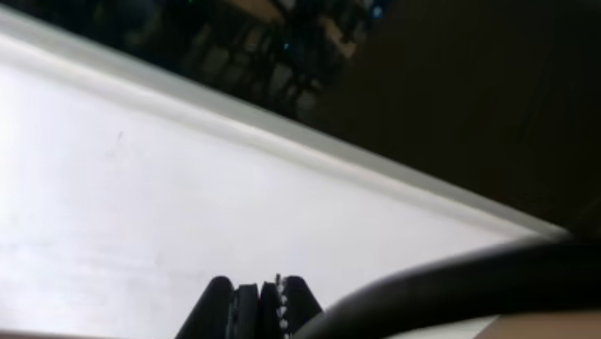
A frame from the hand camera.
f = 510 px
**Any idea how far pixel (139,110) is from pixel (83,169) (millimeters)? Answer in JSON.**
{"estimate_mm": 87}

**Pixel (38,294) or pixel (138,127), which one's closer? Answer in JSON.**
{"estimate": "pixel (138,127)"}

**What's the distance from my viewpoint to pixel (86,300) (millimeters)? Answer in JSON.**
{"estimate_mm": 624}

**Tell me the distance between the camera and pixel (83,169). (Unit: millimeters) Answer in JSON.**
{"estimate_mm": 495}

